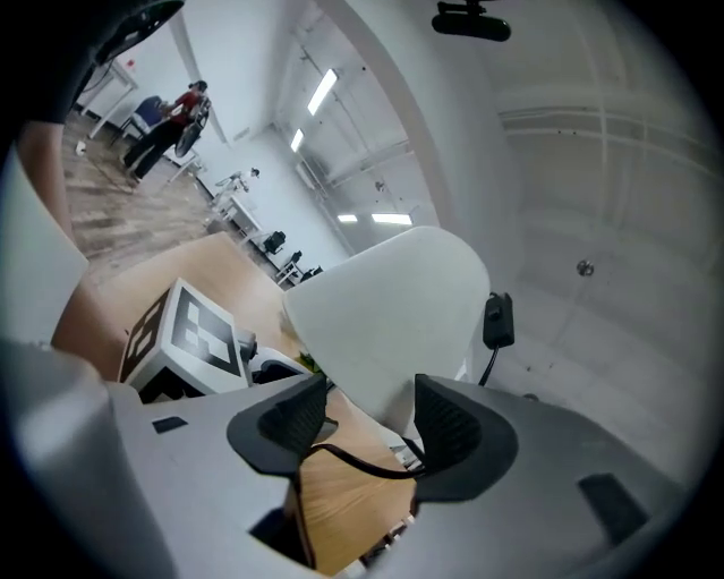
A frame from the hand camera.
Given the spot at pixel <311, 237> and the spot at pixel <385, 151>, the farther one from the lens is the spot at pixel <311, 237>.
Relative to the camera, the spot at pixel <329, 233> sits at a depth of 20 feet.
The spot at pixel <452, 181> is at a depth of 4 feet.
